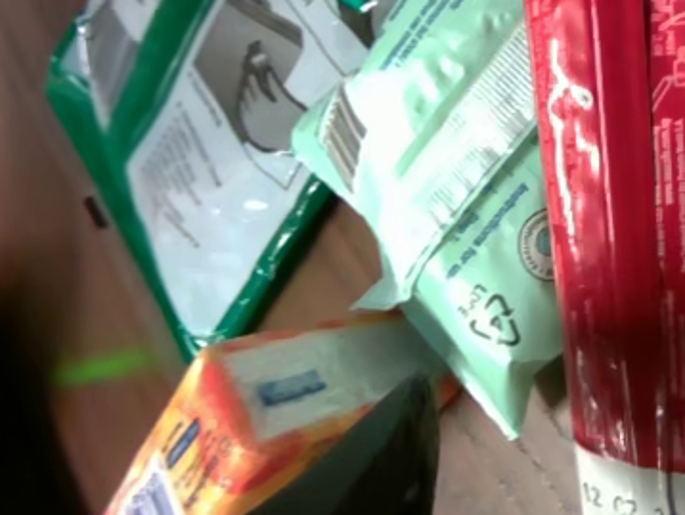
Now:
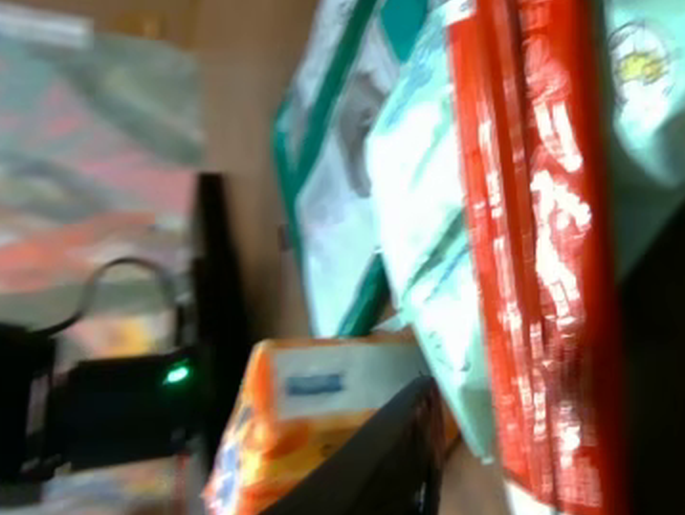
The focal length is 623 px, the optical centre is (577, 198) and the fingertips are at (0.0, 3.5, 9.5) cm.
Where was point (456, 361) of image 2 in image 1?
[498, 333]
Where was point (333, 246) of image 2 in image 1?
[207, 216]
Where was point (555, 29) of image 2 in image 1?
out of view
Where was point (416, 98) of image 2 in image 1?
[440, 24]
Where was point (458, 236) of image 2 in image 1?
[499, 190]
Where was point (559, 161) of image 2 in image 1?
out of view
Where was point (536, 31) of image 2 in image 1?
out of view
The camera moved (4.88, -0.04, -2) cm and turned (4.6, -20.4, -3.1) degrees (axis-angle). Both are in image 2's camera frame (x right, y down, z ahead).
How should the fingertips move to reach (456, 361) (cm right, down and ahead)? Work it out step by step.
Same point in image 1: (498, 333)
Lens distortion: small
Corrected for the turn = (498, 333) rotated by (-4.6, 20.4, 3.1) degrees = (715, 391)
Disparity in x = 715 − 456 = 259 px
Pixels from centre = 715 − 577 = 138 px
Depth = (focal length × move right − pixels from centre × move ahead) ÷ disparity = (623 × 4.88 − 138 × (-2)) ÷ 259 = (3040.24 − (-276)) ÷ 259 = 3316.24 ÷ 259 = 12.8 cm
Right of the camera = (x − centre x) × depth ÷ focal length = (456 − 577) × 12.8 ÷ 623 = -2.5 cm
Down from the camera = (y − centre y) × depth ÷ focal length = (361 − 198) × 12.8 ÷ 623 = 3.3 cm
Offset = (right, down, depth) − fingertips = (-2.5, 3.3, 12.8) − (0.0, 3.5, 9.5) = (-2.5, -0.2, 3.3) cm
If I closed now, would that point be between the fingertips? no
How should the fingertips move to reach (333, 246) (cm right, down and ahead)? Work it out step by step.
Same point in image 1: (207, 216)
Lens distortion: small
Corrected for the turn = (207, 216) rotated by (-4.6, 20.4, 3.1) degrees = (461, 249)
Disparity in x = 461 − 333 = 128 px
Pixels from centre = 461 − 577 = -116 px
Depth = (focal length × move right − pixels from centre × move ahead) ÷ disparity = (623 × 4.88 − (-116) × (-2)) ÷ 128 = (3040.24 − 232) ÷ 128 = 2808.24 ÷ 128 = 21.9 cm
Right of the camera = (x − centre x) × depth ÷ focal length = (333 − 577) × 21.9 ÷ 623 = -8.6 cm
Down from the camera = (y − centre y) × depth ÷ focal length = (246 − 198) × 21.9 ÷ 623 = 1.7 cm
Offset = (right, down, depth) − fingertips = (-8.6, 1.7, 21.9) − (0.0, 3.5, 9.5) = (-8.6, -1.8, 12.4) cm
If I closed now, would that point be between the fingertips? no
